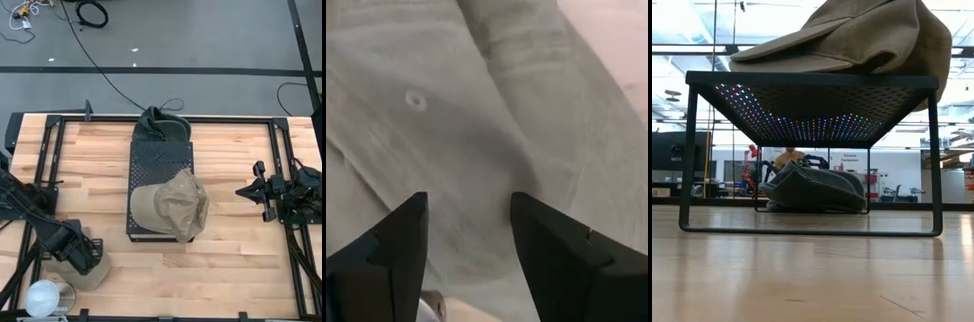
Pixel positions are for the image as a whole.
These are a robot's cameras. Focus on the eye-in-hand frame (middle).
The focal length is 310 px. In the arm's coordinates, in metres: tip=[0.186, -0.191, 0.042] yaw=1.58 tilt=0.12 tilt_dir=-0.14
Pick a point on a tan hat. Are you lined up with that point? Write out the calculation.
Tan hat: at (422, 123)
Where the gripper would land: (470, 186)
Gap right in the picture ≈ -0.019 m
Gap up in the picture ≈ 0.023 m
Picture right, in the arm's axes = (cos(yaw), sin(yaw)) = (cos(1.58), sin(1.58)) = (-0.009, 1.000)
Picture up, in the arm's axes = (-sin(yaw), cos(yaw)) = (-1.000, -0.009)
Move = gap right · picture right + gap up · picture up = -0.019 · (-0.009, 1.000) + 0.023 · (-1.000, -0.009) = (-0.023, -0.019) m
Target = tip + move = (0.186, -0.191) + (-0.023, -0.019) = (0.163, -0.210) m
Distance to move = √((-0.023)² + (-0.019)²) = 0.030 m
Lined up (within 0.02 m)? 0.030 ≥ 0.02, so no
